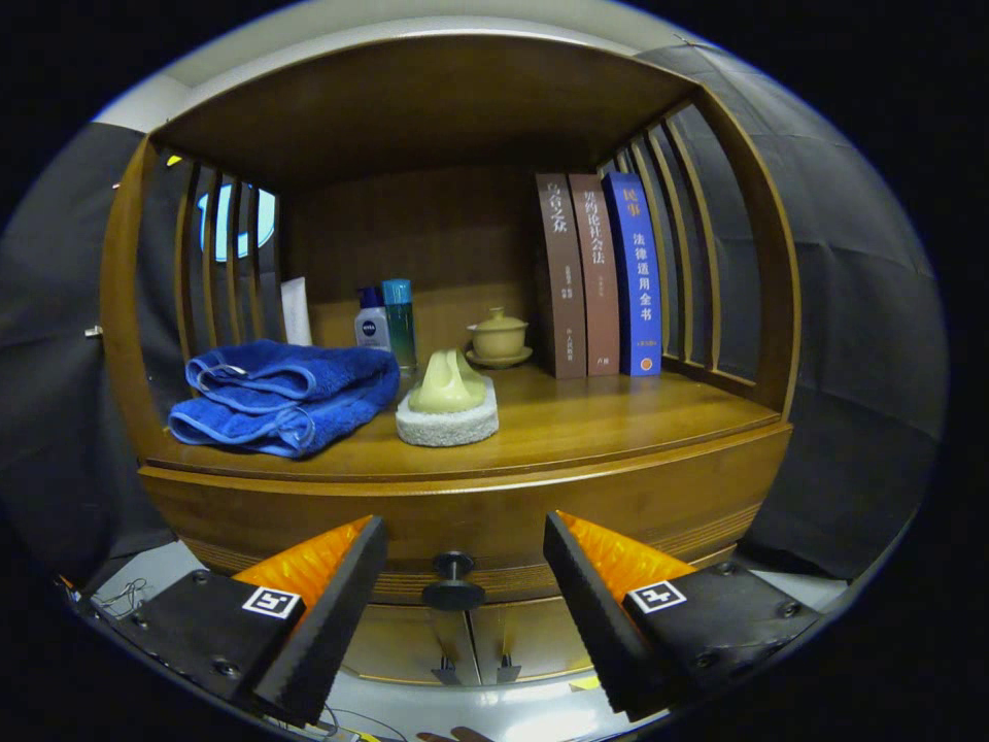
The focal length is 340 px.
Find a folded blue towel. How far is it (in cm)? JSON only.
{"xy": [281, 397], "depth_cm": 23.1}
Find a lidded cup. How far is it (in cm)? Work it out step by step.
Location: (500, 338)
Edges: (471, 338), (525, 338)
Span in the image = 525 - 471 = 54 px
Physical span ≈ 6.9 cm
Distance = focal length · physical span / span in the image = 340 · 6.9 / 54 = 43.4 cm
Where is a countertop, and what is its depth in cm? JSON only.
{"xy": [601, 423], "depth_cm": 22.8}
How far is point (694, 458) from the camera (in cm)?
16.5
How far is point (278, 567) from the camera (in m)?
0.085
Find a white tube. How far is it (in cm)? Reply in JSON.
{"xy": [297, 309], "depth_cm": 42.0}
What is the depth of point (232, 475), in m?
0.186
